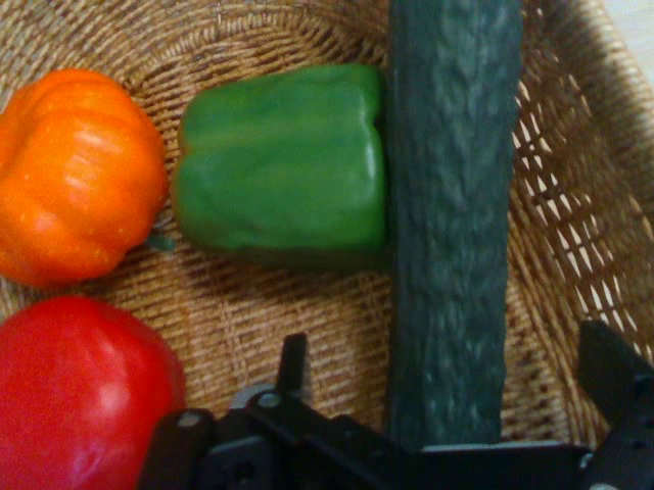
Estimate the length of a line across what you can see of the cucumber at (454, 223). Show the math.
Physical size ≈ 3.3 cm
Edge pixels: (392, 221), (507, 226)
Size in pixels = √((507 − 392)² + (226 − 221)²) = 115 px
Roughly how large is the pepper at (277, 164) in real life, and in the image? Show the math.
Physical size ≈ 6.3 cm
Edge pixels: (276, 74), (280, 261)
Size in pixels = √((280 − 276)² + (261 − 74)²) = 187 px
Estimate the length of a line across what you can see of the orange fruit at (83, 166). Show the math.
Physical size ≈ 7.6 cm
Edge pixels: (83, 69), (83, 280)
Size in pixels = 280 − 69 = 211 px
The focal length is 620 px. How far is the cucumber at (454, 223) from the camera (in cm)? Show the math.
Distance from the camera = focal length × physical size / size in pixels = 620 × 3.3 / 115 = 17.8 cm
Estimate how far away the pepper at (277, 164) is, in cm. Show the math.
Distance from the camera = focal length × physical size / size in pixels = 620 × 6.3 / 187 = 20.9 cm
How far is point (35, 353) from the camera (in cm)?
19.3
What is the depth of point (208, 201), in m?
0.203
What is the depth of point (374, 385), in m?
0.238
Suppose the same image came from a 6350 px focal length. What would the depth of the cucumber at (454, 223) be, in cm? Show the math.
Distance from the camera = focal length × physical size / size in pixels = 6350 × 3.3 / 115 = 182.2 cm
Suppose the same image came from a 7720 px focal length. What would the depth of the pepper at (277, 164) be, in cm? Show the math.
Distance from the camera = focal length × physical size / size in pixels = 7720 × 6.3 / 187 = 260.1 cm
